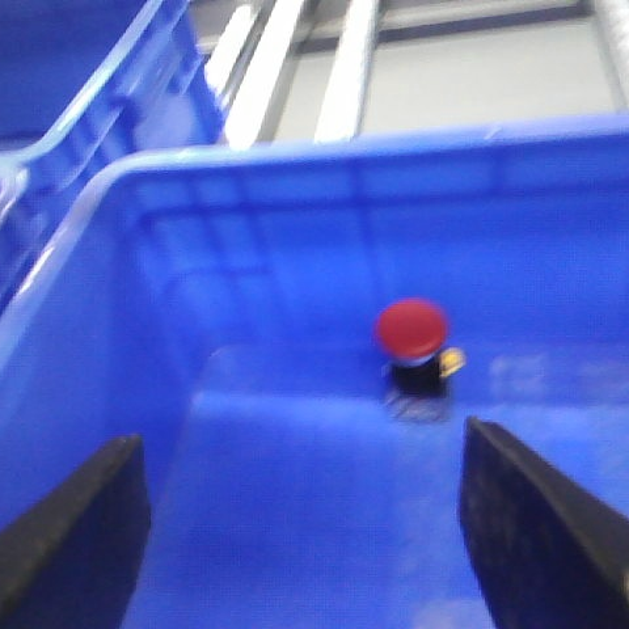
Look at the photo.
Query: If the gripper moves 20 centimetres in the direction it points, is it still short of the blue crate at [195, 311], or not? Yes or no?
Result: Yes
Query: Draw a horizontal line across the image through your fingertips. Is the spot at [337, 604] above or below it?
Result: Below
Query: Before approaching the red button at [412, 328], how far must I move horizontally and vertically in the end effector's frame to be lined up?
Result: Right: 6.1 centimetres, down: 5.9 centimetres
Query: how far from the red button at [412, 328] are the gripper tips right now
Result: Around 22.4 centimetres
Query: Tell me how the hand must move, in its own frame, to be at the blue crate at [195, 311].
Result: Left: 6.3 centimetres, down: 8.1 centimetres, forward: 28.8 centimetres
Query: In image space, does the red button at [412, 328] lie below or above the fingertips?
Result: Above
